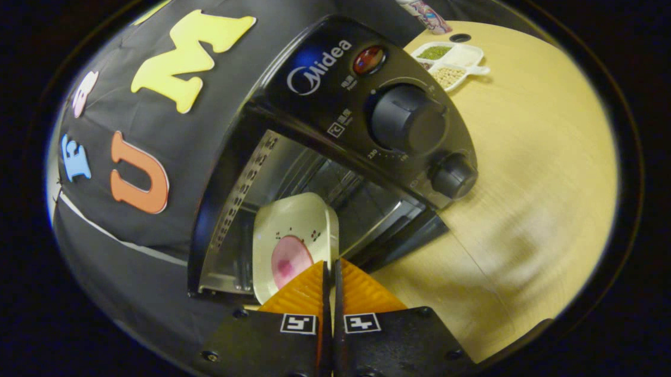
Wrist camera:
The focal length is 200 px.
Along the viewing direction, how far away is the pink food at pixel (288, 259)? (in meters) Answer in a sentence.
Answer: Along the camera's viewing axis, the pink food at pixel (288, 259) is 0.180 meters out.
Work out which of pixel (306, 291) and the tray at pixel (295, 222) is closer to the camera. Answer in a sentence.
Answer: In the depth comparison of pixel (306, 291) and the tray at pixel (295, 222), the closer one is pixel (306, 291).
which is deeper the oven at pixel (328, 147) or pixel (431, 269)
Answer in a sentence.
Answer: Given the oven at pixel (328, 147) and pixel (431, 269), the farther one from the lens is pixel (431, 269).
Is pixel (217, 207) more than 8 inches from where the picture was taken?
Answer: No
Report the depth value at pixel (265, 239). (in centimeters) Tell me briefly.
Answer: The camera is separated from pixel (265, 239) by 21.1 centimeters.
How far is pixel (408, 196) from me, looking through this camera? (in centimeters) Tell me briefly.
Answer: Pixel (408, 196) has a depth from the camera of 13.8 centimeters.
